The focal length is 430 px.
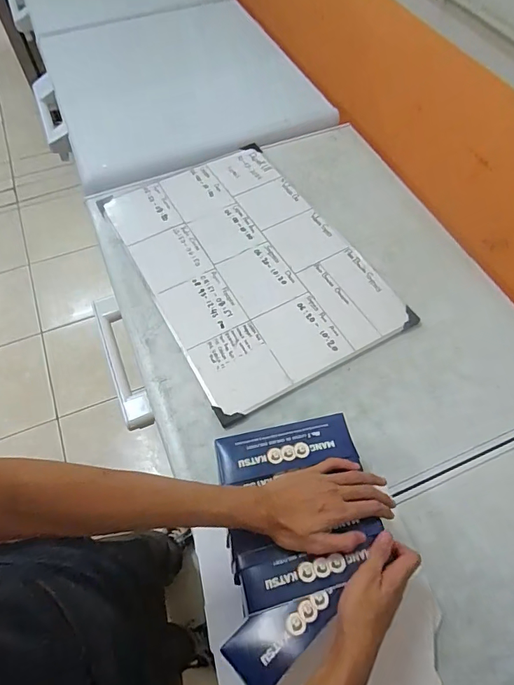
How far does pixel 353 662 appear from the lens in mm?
388

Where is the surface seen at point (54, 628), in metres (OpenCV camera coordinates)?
(-0.183, 0.258, 0.390)

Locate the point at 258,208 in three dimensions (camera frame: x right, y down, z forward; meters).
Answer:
(0.002, -0.282, 0.910)

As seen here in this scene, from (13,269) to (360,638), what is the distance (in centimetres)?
196.3

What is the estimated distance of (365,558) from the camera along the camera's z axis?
18.51 inches

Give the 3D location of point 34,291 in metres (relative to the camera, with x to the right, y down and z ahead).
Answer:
(-0.940, -0.218, 1.830)

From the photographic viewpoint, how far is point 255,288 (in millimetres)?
803

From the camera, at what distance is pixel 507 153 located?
0.996 meters

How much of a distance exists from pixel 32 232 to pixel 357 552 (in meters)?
2.043

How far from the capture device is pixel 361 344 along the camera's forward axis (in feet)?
2.443

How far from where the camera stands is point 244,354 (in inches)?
29.03

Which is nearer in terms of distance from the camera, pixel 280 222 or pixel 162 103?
pixel 280 222

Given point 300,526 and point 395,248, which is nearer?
point 300,526

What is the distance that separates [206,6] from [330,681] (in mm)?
1647

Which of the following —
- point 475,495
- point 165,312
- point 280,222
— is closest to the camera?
point 475,495

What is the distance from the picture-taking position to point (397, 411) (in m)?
0.683

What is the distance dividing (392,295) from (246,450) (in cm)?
42.3

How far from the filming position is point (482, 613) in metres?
0.538

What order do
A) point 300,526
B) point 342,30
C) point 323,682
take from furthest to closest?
point 342,30
point 300,526
point 323,682

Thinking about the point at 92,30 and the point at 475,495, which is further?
the point at 92,30

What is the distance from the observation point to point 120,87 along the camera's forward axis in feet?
4.654

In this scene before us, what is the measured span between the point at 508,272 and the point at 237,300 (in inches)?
29.81

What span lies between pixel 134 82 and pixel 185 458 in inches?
52.23
